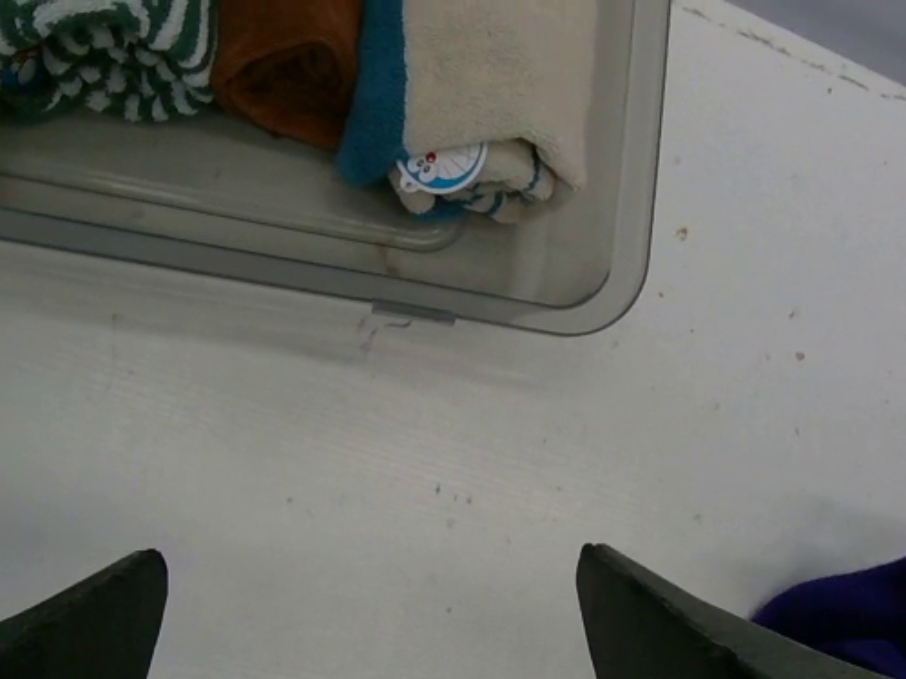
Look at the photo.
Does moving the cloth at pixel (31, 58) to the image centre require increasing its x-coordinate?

yes

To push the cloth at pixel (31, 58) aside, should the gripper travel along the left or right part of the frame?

left

